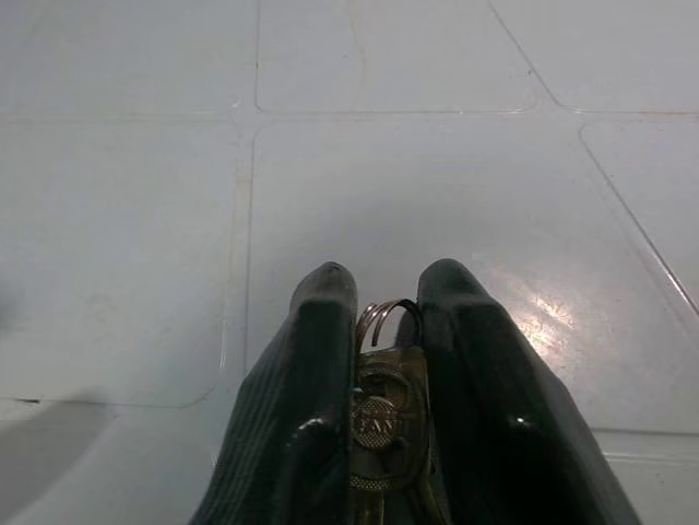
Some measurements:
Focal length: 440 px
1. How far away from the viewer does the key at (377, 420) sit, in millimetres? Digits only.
81
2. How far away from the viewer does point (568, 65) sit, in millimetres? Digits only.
181
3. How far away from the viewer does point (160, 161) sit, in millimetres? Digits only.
149
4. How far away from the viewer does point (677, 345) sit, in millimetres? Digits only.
107
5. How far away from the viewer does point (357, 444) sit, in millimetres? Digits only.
80
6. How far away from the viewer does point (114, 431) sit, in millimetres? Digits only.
95
